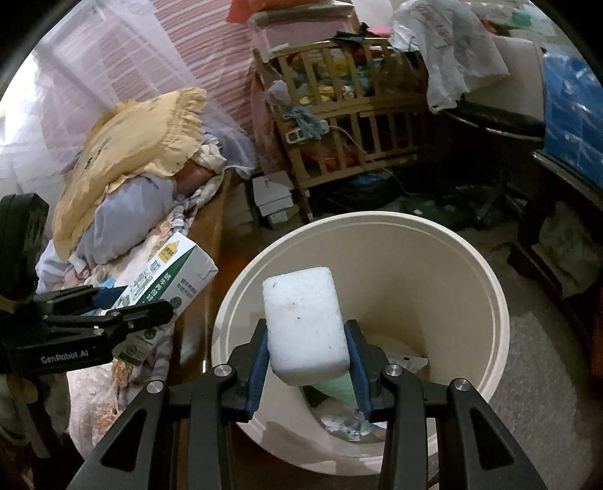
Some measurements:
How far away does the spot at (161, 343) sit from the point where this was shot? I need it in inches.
7.5 inches
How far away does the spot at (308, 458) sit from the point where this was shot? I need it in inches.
4.3 inches
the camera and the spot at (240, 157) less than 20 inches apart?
nope
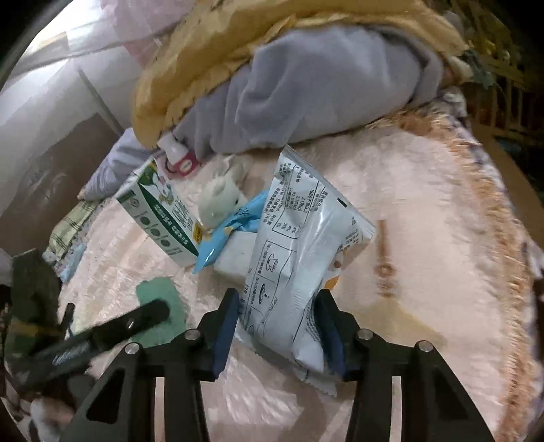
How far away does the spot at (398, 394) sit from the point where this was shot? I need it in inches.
2.9 inches
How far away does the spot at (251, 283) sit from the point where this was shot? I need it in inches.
4.5 inches
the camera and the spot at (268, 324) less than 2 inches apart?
nope
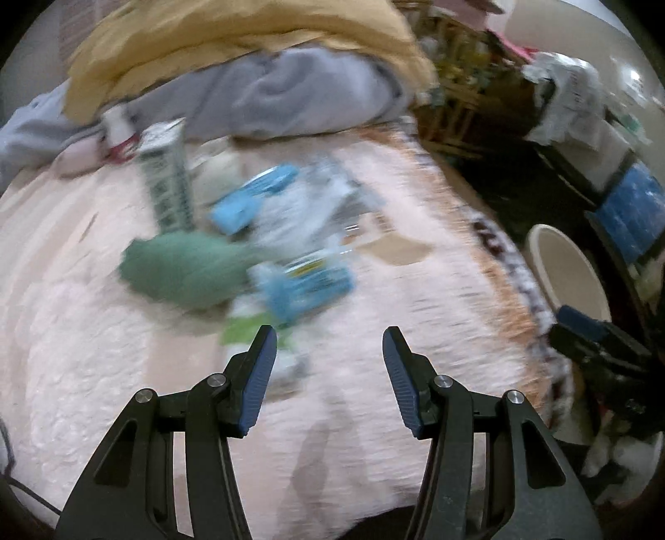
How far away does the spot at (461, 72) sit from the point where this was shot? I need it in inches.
26.8 inches
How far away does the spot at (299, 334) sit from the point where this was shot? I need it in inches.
7.4 inches
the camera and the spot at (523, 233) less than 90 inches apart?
yep
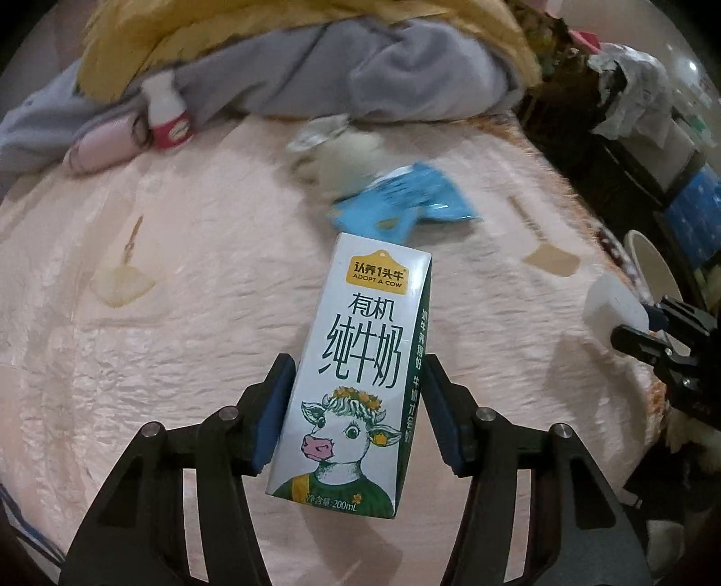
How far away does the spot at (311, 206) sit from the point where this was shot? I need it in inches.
8.8 inches
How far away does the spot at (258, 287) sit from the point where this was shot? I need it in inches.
7.2 inches
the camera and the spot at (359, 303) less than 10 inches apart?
yep
